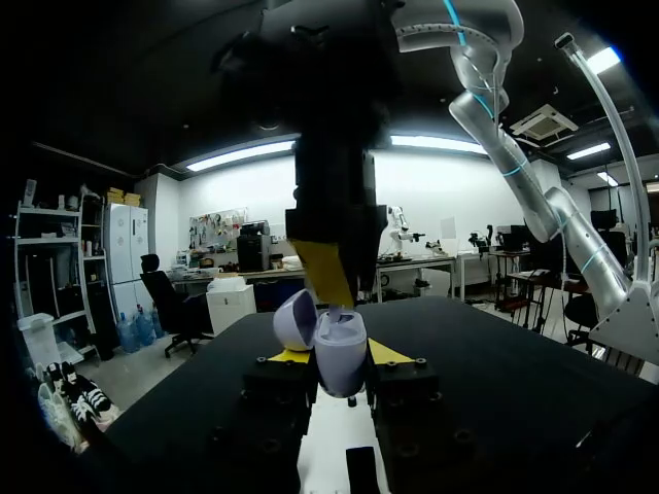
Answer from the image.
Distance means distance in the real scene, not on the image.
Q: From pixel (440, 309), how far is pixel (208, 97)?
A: Going straight from pixel (440, 309) to pixel (208, 97) covers 3.60 meters.
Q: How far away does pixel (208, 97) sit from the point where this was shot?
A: The camera is separated from pixel (208, 97) by 1.98 meters.
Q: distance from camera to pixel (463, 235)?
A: The distance from the camera to pixel (463, 235) is 3.16 meters.
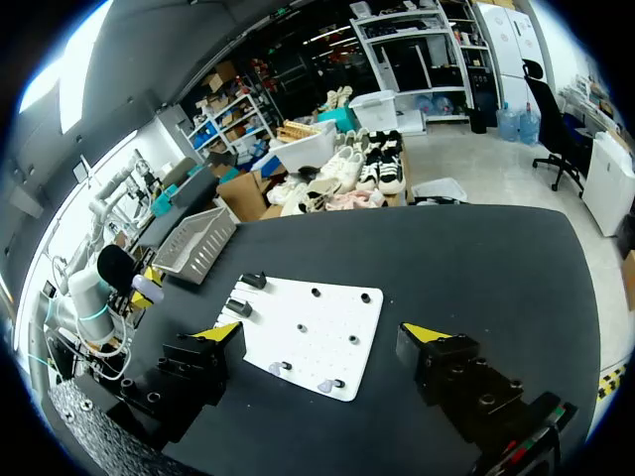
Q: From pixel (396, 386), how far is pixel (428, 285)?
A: Going straight from pixel (396, 386) to pixel (428, 285) covers 0.14 meters.
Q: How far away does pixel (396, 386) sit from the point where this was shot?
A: The camera is separated from pixel (396, 386) by 0.19 meters.
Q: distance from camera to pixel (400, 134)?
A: The distance from the camera to pixel (400, 134) is 1.02 meters.
